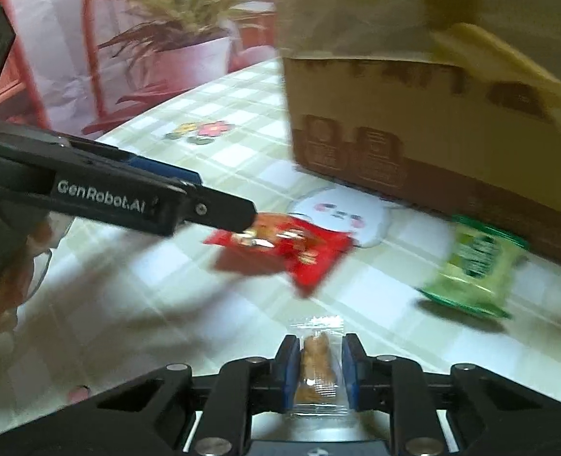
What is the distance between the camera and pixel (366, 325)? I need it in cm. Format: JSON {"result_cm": 17.4}
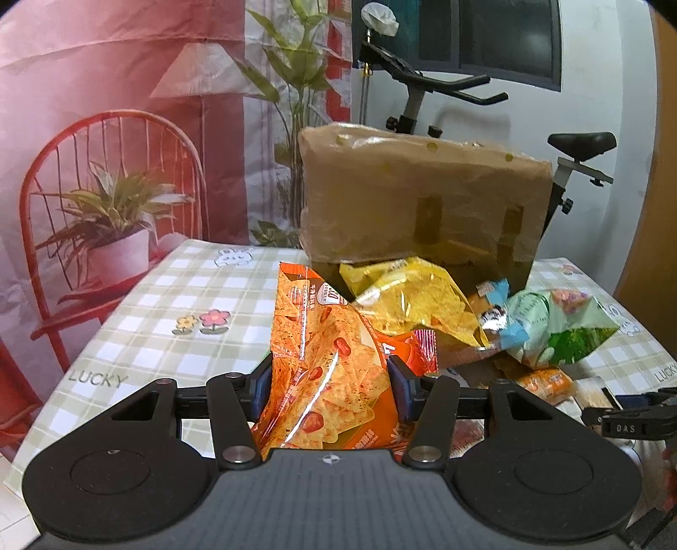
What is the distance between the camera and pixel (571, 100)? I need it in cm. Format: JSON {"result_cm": 76.6}
